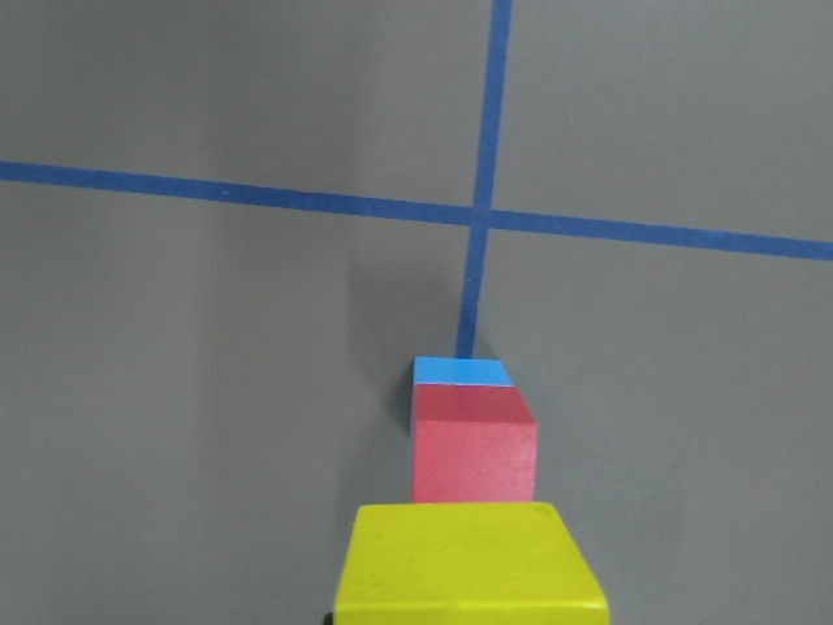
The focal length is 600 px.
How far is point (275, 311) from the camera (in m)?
0.333
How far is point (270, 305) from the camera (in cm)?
33.2
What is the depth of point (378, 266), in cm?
32.8
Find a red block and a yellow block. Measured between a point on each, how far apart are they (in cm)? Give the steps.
Red block: pixel (475, 432), depth ≈ 24.0 cm
Yellow block: pixel (426, 563), depth ≈ 13.1 cm
Offset across the image ≈ 2.3 cm
Depth offset = 24.0 − 13.1 = 10.9 cm
Total distance = √(offset across the image² + depth offset²) = √(2.3² + 10.9²) = 11.1 cm
